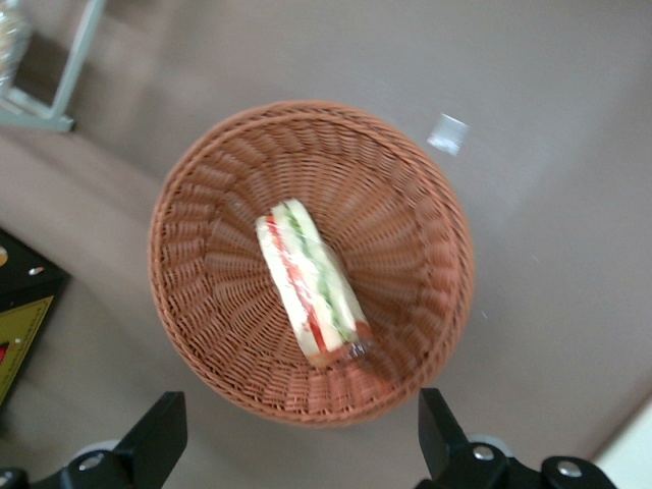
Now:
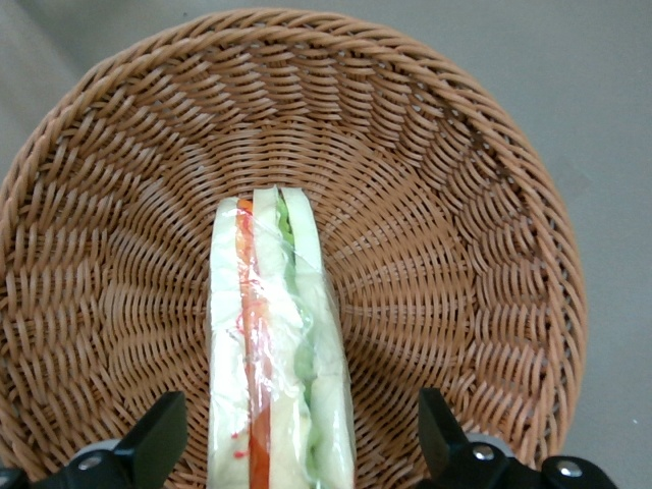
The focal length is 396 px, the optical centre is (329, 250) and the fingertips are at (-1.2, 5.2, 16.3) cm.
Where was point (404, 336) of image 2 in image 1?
[383, 257]
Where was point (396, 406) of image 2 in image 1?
[390, 296]
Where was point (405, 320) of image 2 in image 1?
[380, 248]
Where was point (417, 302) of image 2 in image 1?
[383, 236]
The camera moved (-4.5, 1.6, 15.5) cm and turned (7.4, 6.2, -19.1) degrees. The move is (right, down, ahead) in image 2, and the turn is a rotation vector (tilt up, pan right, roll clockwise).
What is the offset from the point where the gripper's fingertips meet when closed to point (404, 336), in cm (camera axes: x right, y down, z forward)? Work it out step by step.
In image 1: (383, 257)
Lens distortion: small
Without the rotation = (383, 257) rotated by (-7.4, -6.2, 19.1) degrees = (327, 318)
Parallax in x = 327 − 404 = -77 px
Pixels from centre = 327 − 329 = -2 px
Depth = (focal length × move right − pixels from centre × move ahead) / parallax = (396 × (-4.5) − (-2) × 15.5) / (-77) = (-1782 − (-31)) / (-77) = -1751 / (-77) = 22.7 cm
Right of the camera = (x − centre x) × depth / focal length = (404 − 329) × 22.7 / 396 = 4.3 cm
Down from the camera = (y − centre y) × depth / focal length = (336 − 250) × 22.7 / 396 = 4.9 cm
Offset = (right, down, depth) − fingertips = (4.3, 4.9, 22.7) − (-1.2, 5.2, 16.3) = (5.5, -0.3, 6.4) cm
Is that point where the fingertips would close? no
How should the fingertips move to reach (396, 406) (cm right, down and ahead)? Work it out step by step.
In image 1: (390, 296)
Lens distortion: small
Without the rotation = (390, 296) rotated by (-7.4, -6.2, 19.1) degrees = (321, 358)
Parallax in x = 321 − 396 = -75 px
Pixels from centre = 321 − 329 = -8 px
Depth = (focal length × move right − pixels from centre × move ahead) / parallax = (396 × (-4.5) − (-8) × 15.5) / (-75) = (-1782 − (-124)) / (-75) = -1658 / (-75) = 22.1 cm
Right of the camera = (x − centre x) × depth / focal length = (396 − 329) × 22.1 / 396 = 3.7 cm
Down from the camera = (y − centre y) × depth / focal length = (406 − 250) × 22.1 / 396 = 8.7 cm
Offset = (right, down, depth) − fingertips = (3.7, 8.7, 22.1) − (-1.2, 5.2, 16.3) = (4.9, 3.5, 5.8) cm
Is that point where the fingertips would close? no
